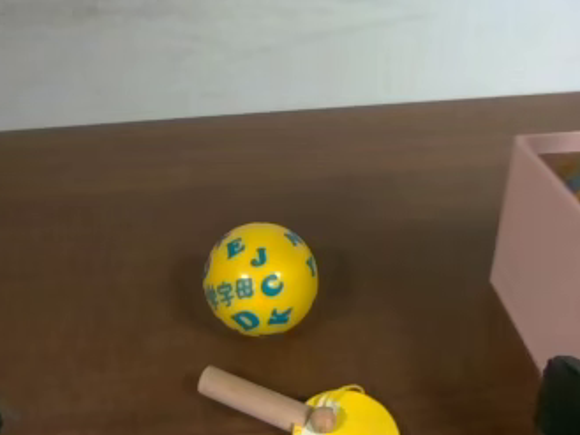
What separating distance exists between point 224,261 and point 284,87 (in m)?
0.320

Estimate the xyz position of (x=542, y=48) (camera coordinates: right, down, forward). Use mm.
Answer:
(266, -179, 602)

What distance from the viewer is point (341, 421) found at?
277 mm

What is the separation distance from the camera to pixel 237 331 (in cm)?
34.5

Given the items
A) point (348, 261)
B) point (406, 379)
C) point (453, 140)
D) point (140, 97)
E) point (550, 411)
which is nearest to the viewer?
point (550, 411)

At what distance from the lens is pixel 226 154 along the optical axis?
53.8 centimetres

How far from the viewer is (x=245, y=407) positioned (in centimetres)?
28.6

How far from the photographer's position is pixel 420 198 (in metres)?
0.463

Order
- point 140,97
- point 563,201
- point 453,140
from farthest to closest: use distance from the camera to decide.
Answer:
1. point 140,97
2. point 453,140
3. point 563,201

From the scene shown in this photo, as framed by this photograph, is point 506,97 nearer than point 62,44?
No

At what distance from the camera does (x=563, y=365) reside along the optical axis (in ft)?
0.301

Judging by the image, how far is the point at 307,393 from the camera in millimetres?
306

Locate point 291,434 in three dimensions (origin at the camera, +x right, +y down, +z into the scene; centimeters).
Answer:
(0.1, 10.2, 27.6)

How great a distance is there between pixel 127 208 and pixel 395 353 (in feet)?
0.814

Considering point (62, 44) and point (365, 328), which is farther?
point (62, 44)

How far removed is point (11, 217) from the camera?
0.459 metres

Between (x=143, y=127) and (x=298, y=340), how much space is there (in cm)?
34.6

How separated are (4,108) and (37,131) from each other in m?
0.040

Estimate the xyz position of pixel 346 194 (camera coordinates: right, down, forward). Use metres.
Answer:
(0.046, -0.019, 0.470)

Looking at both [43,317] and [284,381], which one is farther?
[43,317]

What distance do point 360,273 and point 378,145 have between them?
189 mm

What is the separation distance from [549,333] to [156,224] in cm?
28.3

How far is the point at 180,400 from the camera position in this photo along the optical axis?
0.304 meters
